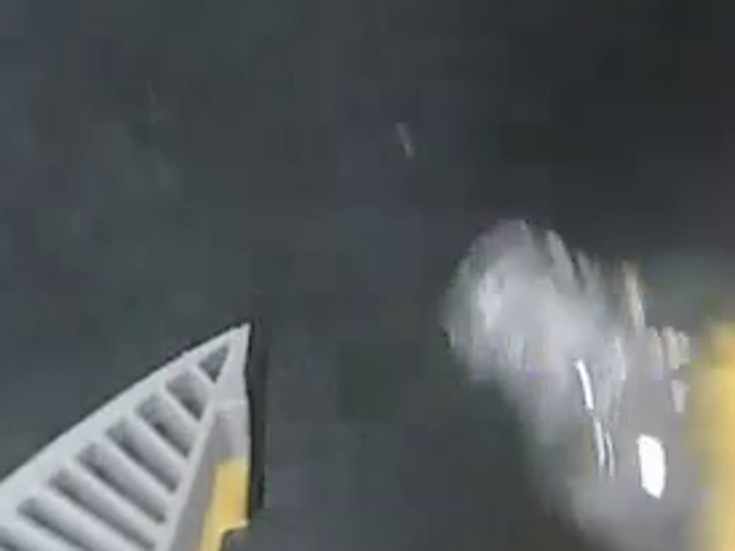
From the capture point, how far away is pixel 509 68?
0.168 meters

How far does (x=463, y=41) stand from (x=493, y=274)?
35 mm

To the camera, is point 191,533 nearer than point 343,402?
Yes

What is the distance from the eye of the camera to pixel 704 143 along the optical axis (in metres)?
0.172

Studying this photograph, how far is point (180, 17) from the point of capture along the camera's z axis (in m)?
0.166

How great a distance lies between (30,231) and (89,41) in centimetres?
3.0

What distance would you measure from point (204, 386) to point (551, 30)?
0.077 meters

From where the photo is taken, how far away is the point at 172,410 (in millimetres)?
116

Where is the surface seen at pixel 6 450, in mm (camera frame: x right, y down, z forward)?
(-56, 27, 194)

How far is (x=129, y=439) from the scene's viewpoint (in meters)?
0.111

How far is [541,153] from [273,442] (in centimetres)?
6.2

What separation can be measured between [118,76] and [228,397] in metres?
0.068

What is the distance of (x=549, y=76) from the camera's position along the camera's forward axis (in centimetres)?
16.9

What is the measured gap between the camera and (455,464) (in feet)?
0.637

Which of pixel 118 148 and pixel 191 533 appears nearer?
pixel 191 533

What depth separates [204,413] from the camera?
4.58 inches

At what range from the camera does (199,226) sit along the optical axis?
0.178 m

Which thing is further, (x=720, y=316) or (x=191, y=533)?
(x=720, y=316)

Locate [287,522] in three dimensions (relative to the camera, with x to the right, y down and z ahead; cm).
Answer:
(-1.3, 4.0, 19.9)

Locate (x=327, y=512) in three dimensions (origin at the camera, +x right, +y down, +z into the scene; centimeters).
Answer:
(-0.6, 3.8, 19.8)

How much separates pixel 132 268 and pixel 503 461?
0.065 metres
